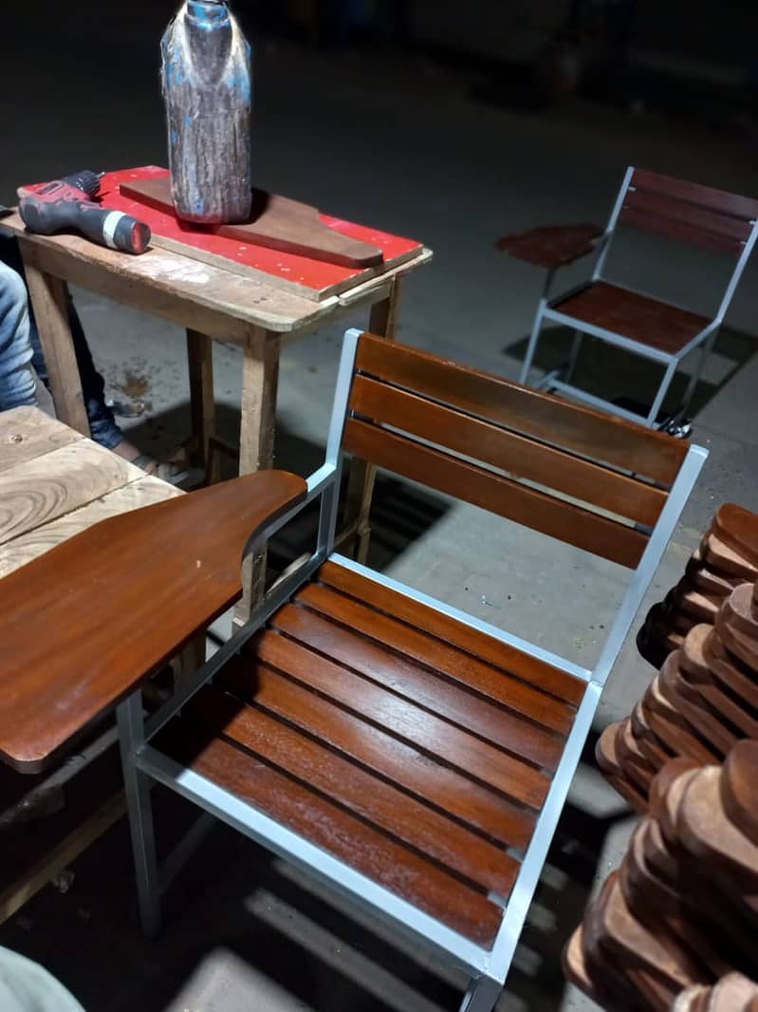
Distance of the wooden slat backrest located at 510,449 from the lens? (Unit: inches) Roughly 52.0 in
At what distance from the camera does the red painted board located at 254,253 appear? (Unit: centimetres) Roughly 151.7 cm
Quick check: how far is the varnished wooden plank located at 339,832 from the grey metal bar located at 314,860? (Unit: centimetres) Roughly 4.8 cm
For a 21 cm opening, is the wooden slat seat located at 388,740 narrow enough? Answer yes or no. No
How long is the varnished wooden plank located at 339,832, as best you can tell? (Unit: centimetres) Roughly 41.5 cm
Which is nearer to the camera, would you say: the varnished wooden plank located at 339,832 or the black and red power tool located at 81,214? The varnished wooden plank
